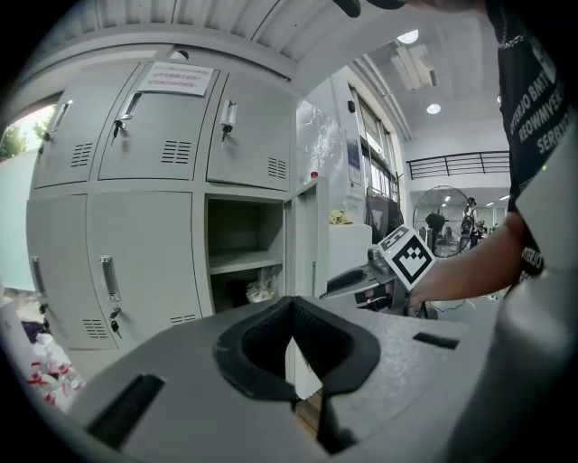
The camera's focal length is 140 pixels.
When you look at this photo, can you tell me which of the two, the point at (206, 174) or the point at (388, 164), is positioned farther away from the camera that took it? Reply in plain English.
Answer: In terms of distance to the camera, between the point at (206, 174) and the point at (388, 164) the larger belongs to the point at (388, 164).
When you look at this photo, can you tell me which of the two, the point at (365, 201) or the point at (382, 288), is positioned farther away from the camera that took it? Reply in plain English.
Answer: In terms of distance to the camera, between the point at (365, 201) and the point at (382, 288) the larger belongs to the point at (365, 201).
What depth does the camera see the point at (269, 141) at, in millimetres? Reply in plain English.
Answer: In camera coordinates, the point at (269, 141) has a depth of 396 millimeters.
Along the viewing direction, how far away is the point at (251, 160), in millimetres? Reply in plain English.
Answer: From the viewpoint of this photo, the point at (251, 160) is 366 millimeters away.
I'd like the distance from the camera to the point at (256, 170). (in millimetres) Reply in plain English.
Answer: Looking through the camera, the point at (256, 170) is about 379 millimeters away.
